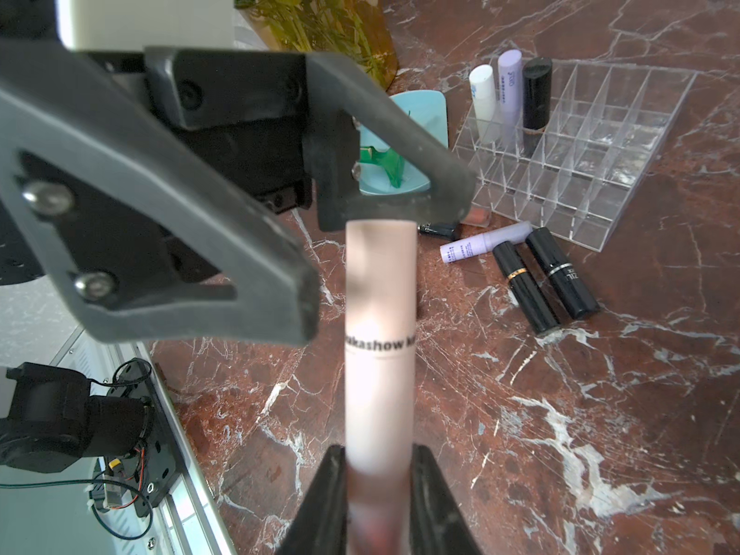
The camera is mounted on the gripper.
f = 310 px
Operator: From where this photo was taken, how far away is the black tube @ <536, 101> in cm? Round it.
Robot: about 24cm
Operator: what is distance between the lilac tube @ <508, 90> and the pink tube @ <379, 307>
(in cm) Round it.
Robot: about 25cm
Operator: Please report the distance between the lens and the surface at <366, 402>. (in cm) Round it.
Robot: about 8cm
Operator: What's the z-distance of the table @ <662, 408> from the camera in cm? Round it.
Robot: about 20cm
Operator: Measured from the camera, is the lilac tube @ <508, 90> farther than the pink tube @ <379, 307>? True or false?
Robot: true
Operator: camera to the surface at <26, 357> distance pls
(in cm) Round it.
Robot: about 57cm
